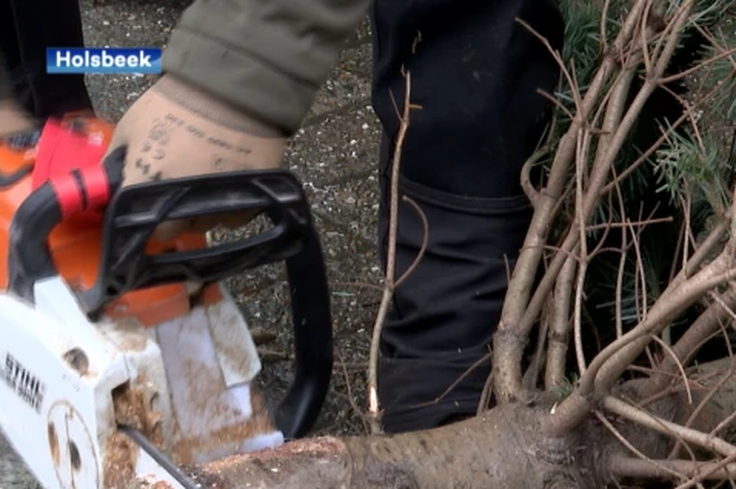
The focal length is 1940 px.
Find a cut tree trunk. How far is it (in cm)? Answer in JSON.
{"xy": [431, 485], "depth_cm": 135.8}
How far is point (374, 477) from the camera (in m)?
1.335
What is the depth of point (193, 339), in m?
1.290
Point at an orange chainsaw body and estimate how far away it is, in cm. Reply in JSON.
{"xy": [66, 242], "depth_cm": 127.2}
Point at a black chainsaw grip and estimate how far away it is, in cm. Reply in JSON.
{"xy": [199, 265], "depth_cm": 126.1}
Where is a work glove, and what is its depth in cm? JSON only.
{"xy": [191, 143], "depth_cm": 125.4}
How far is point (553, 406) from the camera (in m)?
1.421
